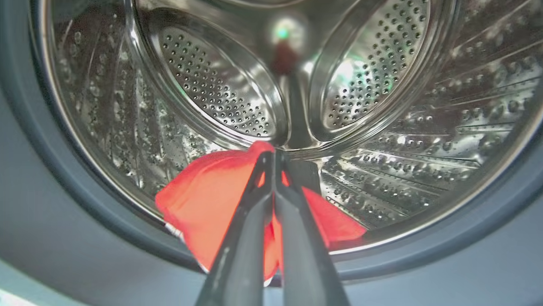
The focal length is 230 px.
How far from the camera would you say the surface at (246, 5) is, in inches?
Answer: 14.2 in
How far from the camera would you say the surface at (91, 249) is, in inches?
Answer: 6.1 in
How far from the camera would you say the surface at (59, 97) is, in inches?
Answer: 5.2 in
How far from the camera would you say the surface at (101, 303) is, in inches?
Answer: 6.0 in
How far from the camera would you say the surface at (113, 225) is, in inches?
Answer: 7.0 in
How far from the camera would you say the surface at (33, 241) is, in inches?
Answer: 4.7 in
